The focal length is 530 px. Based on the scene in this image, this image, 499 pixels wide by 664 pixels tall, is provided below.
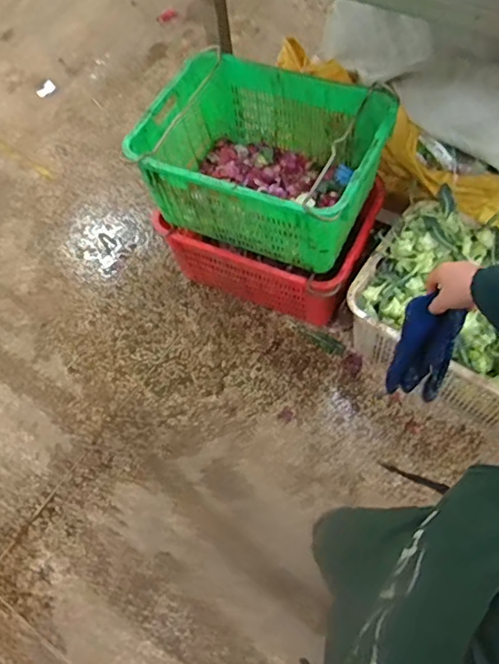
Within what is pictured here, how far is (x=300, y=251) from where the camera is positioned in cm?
133.2

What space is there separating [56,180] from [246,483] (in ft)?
4.360

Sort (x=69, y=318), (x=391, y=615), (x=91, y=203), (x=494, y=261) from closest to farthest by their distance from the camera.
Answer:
(x=391, y=615) < (x=494, y=261) < (x=69, y=318) < (x=91, y=203)

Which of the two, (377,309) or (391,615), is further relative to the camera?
(377,309)

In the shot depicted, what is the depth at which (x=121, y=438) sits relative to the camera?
60.42 inches

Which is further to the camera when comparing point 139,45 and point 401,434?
point 139,45

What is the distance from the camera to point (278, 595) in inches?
53.08

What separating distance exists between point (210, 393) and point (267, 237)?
1.635ft

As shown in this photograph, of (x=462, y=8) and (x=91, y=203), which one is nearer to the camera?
(x=462, y=8)

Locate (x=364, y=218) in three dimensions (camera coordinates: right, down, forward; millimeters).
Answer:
(329, -324, 1514)

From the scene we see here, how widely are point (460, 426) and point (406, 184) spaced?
741 millimetres

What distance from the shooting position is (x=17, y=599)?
4.450ft

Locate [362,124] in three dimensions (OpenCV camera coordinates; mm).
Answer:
(295, -544, 1387)

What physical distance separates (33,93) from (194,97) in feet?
3.707

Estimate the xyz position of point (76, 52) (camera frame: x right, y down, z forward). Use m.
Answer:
(-0.750, -1.213, 2.302)

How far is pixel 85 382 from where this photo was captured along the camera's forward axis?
1.615 meters

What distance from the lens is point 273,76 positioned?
1386mm

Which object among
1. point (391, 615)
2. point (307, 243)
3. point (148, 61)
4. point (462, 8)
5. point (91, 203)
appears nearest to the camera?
point (391, 615)

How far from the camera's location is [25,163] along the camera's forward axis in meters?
2.046

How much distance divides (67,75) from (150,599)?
207.1 centimetres

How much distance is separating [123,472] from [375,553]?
35.19 inches

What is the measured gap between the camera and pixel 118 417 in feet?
5.116

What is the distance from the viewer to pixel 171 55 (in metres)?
2.273
